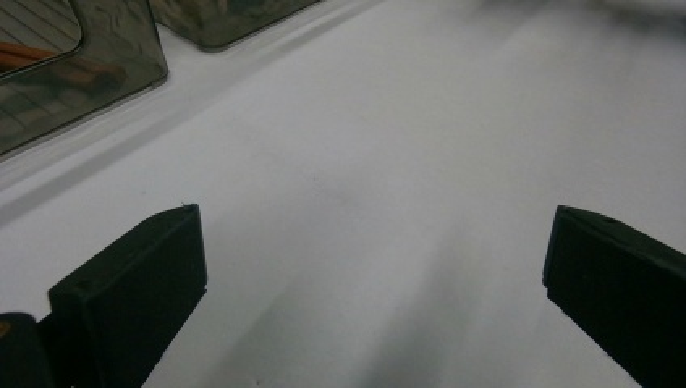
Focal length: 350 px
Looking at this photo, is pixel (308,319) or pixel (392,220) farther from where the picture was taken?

pixel (392,220)

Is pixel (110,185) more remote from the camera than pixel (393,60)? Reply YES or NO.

NO

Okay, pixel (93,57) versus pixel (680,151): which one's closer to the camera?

pixel (93,57)

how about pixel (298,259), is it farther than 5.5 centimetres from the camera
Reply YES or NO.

YES

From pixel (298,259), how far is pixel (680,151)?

roughly 23.9 centimetres

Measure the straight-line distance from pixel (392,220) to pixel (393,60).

roughly 12.8 centimetres

